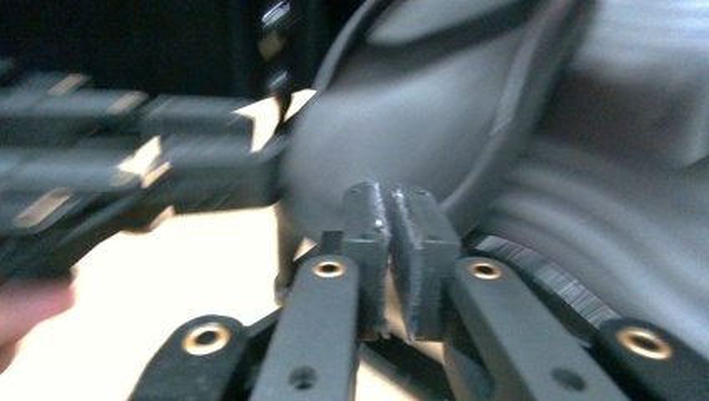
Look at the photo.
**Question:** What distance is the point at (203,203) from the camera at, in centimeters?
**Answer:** roughly 10.9 centimeters

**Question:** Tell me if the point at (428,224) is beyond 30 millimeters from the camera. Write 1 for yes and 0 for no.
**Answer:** 1

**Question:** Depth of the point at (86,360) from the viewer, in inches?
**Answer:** roughly 8.4 inches

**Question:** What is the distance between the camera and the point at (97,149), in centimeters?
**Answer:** roughly 12.9 centimeters

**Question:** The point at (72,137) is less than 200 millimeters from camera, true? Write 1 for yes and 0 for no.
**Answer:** 1

